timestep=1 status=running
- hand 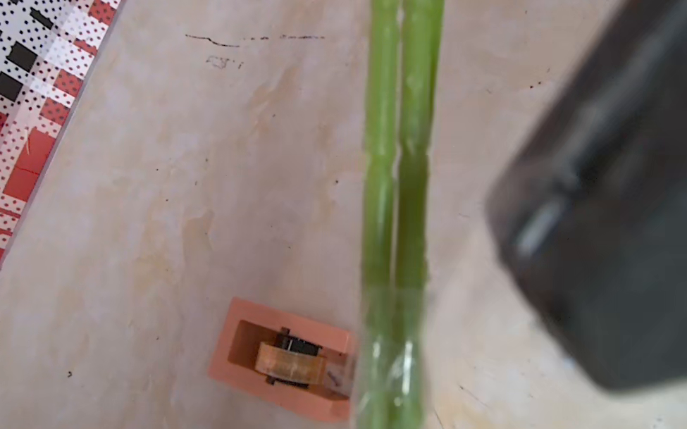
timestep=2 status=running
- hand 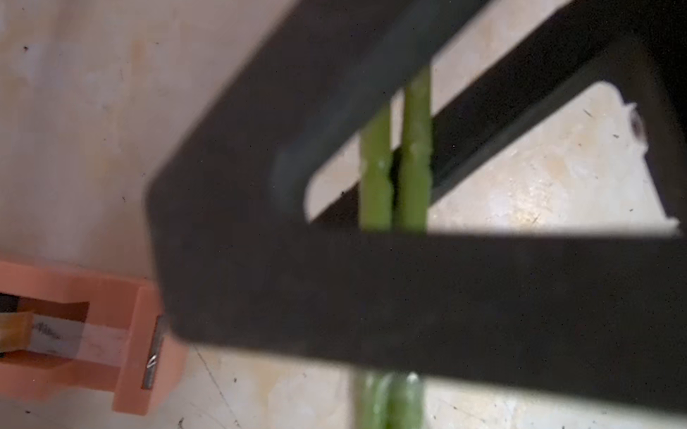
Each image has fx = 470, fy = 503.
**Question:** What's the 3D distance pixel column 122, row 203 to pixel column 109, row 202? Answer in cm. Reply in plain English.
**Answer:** About 0.6 cm apart.

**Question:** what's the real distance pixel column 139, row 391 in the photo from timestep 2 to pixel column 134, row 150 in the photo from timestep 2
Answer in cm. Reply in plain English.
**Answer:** About 11.3 cm, straight-line.

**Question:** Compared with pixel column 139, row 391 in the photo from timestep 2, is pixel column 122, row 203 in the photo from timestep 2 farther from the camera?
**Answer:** yes

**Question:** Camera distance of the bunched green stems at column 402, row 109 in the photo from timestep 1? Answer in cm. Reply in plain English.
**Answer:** 6.5 cm from the camera.

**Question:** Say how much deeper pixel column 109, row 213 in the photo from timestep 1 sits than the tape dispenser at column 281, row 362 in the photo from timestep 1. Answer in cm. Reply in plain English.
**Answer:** Depth difference is 17.6 cm.

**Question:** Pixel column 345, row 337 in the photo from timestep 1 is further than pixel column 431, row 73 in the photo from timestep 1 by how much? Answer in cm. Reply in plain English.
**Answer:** My estimate is 17.4 cm.

